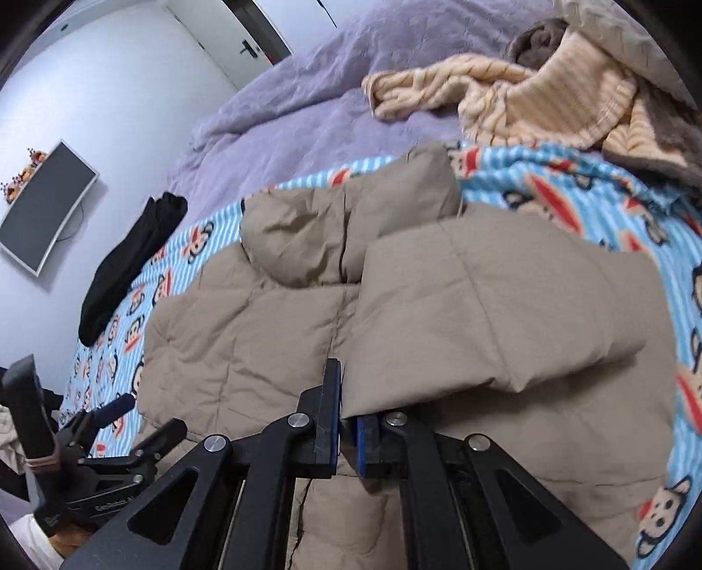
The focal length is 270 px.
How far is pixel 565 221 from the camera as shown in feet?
0.566

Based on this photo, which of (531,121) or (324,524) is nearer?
(324,524)

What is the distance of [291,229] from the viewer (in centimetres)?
25.8

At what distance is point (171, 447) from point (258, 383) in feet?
0.284

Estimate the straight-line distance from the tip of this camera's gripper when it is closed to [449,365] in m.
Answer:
0.054

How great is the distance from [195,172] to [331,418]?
827mm

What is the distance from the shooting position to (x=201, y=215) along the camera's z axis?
480 millimetres

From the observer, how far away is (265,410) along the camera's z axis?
0.589 feet

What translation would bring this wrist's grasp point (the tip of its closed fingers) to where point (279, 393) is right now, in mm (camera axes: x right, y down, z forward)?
(-47, 32, 52)

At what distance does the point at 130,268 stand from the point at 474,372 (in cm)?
69.9

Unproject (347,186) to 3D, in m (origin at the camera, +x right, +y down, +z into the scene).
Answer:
(0.004, -0.117, 0.264)

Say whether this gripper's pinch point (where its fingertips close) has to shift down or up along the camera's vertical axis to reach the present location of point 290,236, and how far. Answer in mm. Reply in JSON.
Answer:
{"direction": "up", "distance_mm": 98}

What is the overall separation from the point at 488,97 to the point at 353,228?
10.38 inches

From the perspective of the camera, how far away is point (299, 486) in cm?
15.6

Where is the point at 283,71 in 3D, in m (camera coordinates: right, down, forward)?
(-0.179, -0.676, 0.569)

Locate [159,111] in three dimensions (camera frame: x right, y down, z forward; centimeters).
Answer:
(-145.5, -148.0, 134.8)

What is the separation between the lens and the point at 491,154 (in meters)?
0.226

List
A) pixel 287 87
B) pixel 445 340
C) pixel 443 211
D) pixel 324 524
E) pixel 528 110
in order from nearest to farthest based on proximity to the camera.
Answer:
pixel 445 340 < pixel 324 524 < pixel 443 211 < pixel 528 110 < pixel 287 87

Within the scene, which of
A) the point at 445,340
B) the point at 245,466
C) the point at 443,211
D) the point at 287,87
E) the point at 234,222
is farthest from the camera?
the point at 287,87

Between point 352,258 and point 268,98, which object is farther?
point 268,98

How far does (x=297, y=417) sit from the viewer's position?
0.267 ft

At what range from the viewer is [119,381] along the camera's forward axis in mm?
352

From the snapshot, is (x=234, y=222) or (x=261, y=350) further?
(x=234, y=222)

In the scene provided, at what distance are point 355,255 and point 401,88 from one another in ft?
1.145

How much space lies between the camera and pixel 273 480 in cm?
5.3

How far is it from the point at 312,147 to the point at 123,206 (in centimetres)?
166.8

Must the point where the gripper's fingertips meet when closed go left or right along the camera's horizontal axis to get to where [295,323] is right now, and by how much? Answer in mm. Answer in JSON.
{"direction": "left", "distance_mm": 41}
